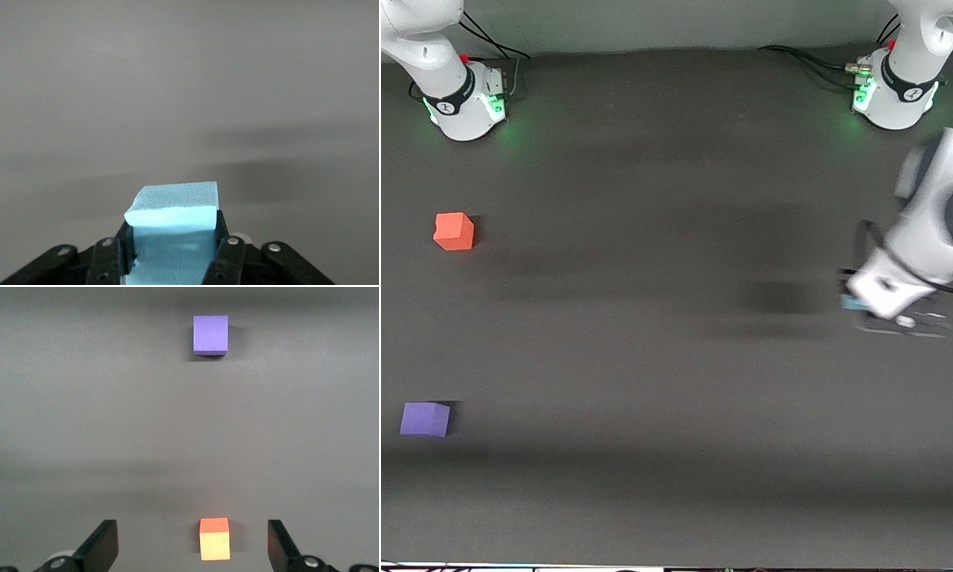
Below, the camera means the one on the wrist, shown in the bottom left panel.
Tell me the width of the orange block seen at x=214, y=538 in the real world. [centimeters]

It's about 6.1 centimeters across.

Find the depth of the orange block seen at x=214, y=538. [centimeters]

About 52.1 centimeters from the camera.

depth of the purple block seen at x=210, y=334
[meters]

0.457 meters from the camera.

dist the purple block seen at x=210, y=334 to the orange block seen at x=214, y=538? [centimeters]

The distance is about 39.4 centimeters.

